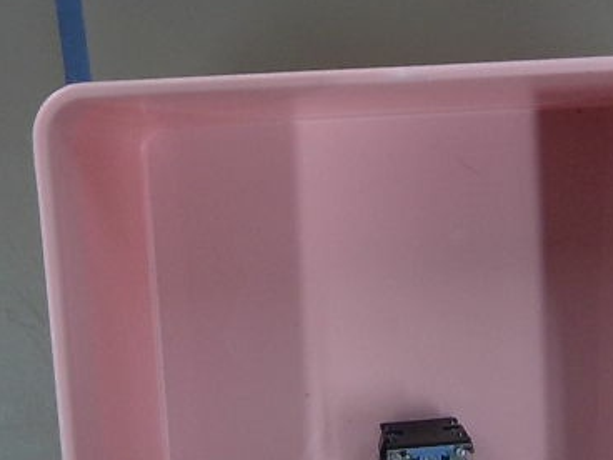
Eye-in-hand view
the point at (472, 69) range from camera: 0.20 m
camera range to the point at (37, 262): 0.31 m
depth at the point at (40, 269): 0.31 m
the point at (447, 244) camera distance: 0.31 m
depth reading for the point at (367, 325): 0.31 m
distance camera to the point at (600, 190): 0.31 m
